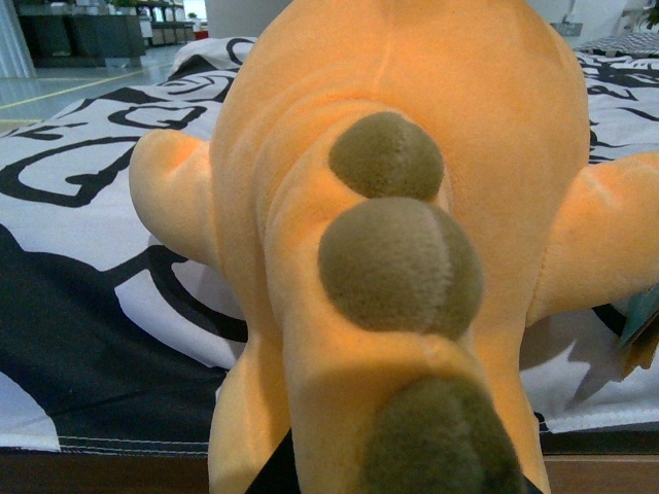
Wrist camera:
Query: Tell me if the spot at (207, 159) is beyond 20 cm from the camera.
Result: no
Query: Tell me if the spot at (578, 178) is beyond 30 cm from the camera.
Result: no
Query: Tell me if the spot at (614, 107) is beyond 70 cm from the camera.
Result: no
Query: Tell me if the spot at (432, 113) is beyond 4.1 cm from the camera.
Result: yes
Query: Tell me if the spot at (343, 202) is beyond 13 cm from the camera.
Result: no
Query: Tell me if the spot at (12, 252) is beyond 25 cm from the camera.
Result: no
